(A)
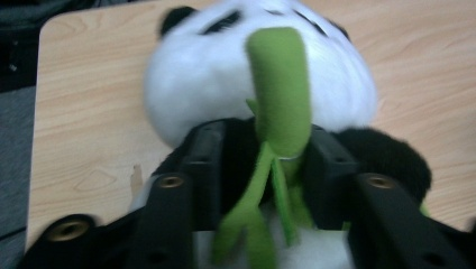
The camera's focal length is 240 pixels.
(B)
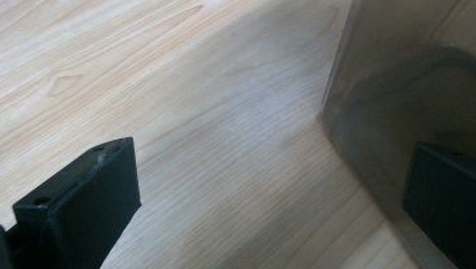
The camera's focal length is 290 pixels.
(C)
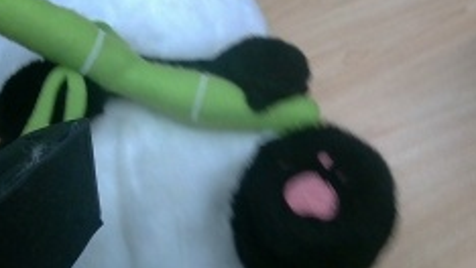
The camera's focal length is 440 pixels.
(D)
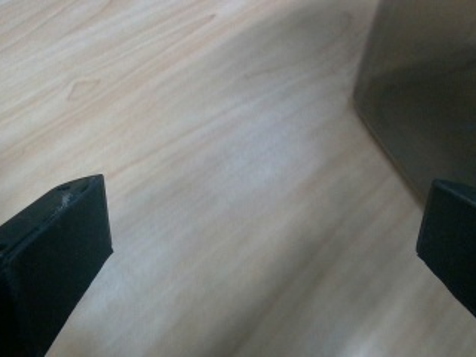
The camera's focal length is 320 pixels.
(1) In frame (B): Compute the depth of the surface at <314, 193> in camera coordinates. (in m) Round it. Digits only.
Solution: 0.14
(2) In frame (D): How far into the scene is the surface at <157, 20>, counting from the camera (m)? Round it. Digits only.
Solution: 0.22
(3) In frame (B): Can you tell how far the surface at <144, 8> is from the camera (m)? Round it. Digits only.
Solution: 0.20
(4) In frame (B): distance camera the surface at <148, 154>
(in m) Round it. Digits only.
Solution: 0.15
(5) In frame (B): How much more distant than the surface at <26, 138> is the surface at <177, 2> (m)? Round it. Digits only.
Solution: 0.05
